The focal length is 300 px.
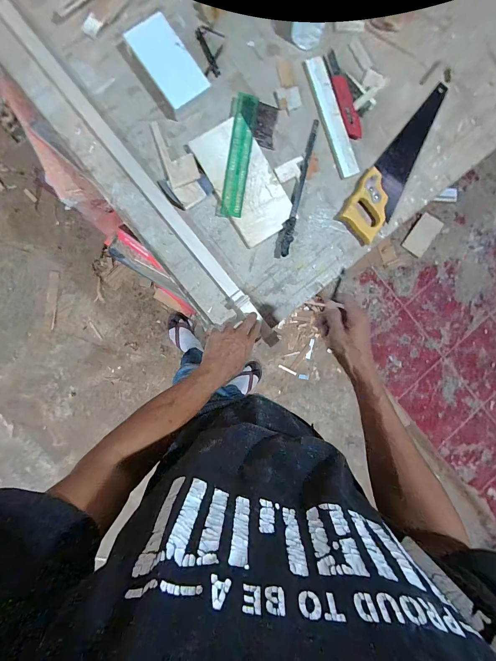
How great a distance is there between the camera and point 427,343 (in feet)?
4.439

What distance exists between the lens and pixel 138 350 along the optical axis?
1342 mm

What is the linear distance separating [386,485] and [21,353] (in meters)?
1.484

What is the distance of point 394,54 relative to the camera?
70.0 cm

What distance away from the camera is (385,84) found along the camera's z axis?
67.4 cm

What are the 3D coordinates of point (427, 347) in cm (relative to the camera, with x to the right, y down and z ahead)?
(81.4, 7.7, 134.9)

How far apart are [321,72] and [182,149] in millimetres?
352

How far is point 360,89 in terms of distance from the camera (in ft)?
2.196

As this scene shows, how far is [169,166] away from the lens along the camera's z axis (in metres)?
0.625

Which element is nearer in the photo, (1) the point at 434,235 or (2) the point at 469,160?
(2) the point at 469,160

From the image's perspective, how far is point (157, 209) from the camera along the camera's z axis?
63.4 cm

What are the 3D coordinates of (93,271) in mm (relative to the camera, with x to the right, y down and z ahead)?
(-683, -260, 1313)

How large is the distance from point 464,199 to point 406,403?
0.990 metres

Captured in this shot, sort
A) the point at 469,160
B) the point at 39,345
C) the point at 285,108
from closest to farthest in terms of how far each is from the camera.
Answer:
the point at 285,108 < the point at 469,160 < the point at 39,345

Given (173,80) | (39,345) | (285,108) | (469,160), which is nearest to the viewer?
(173,80)

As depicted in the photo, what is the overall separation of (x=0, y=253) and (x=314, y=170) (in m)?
1.365

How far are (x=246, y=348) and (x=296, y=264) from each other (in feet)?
0.806

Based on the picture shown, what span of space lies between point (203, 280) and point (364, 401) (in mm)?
410

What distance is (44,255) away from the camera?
1276 millimetres

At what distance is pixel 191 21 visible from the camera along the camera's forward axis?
62.8 cm

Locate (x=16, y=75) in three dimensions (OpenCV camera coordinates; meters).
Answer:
(-0.467, -0.513, 0.598)

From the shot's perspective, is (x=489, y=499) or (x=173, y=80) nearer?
(x=173, y=80)

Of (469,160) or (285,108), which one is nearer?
(285,108)
